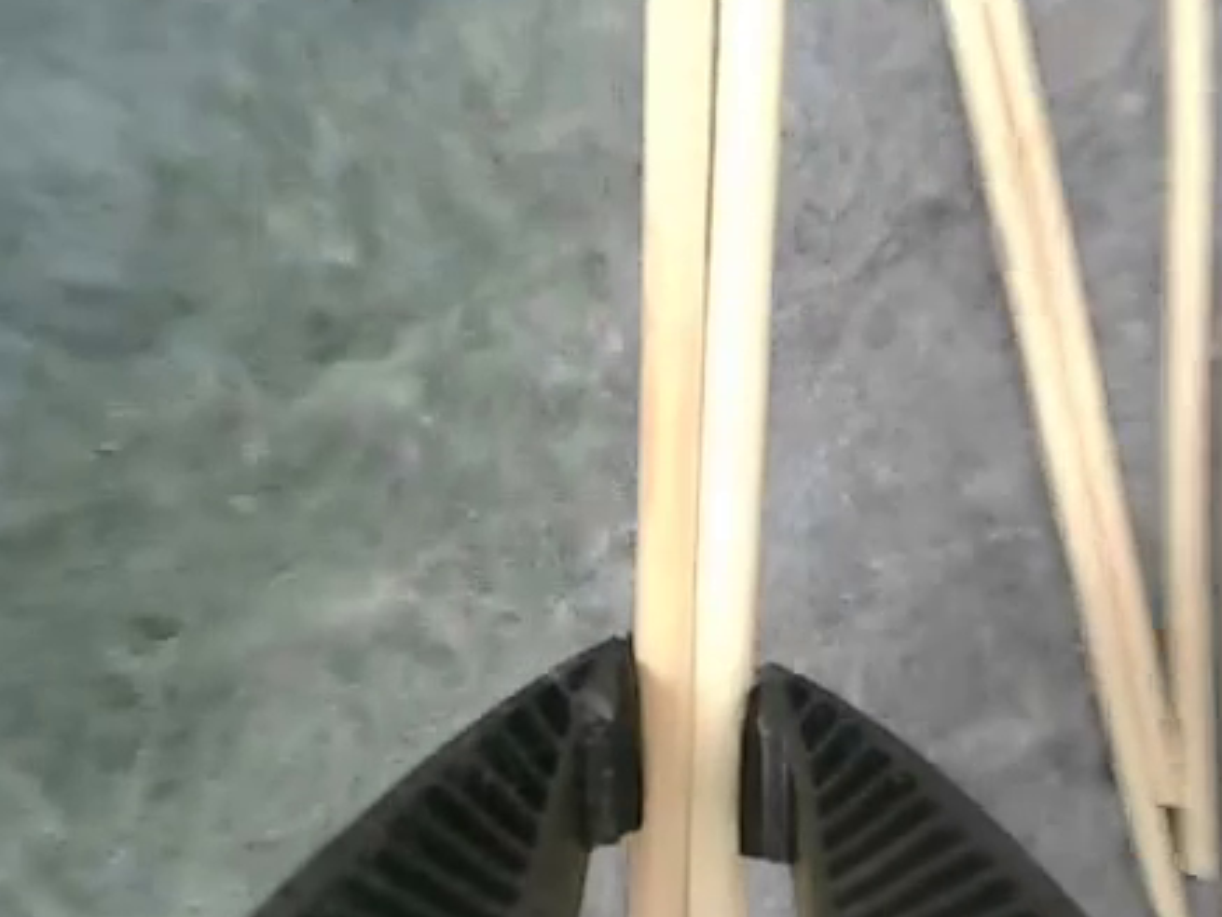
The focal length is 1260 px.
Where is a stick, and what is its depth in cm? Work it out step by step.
Pixel: (1114, 594)
Opposite edges: (1029, 387), (1098, 372)
Size in the image = √((1098 − 1029)² + (387 − 372)²) = 71 px
Actual size ≈ 1.1 cm
Depth = focal length × actual size ÷ size in the image = 1260 × 1.1 ÷ 71 = 19.5 cm
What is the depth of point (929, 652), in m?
0.20
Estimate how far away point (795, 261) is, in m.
0.19
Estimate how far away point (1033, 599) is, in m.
0.20
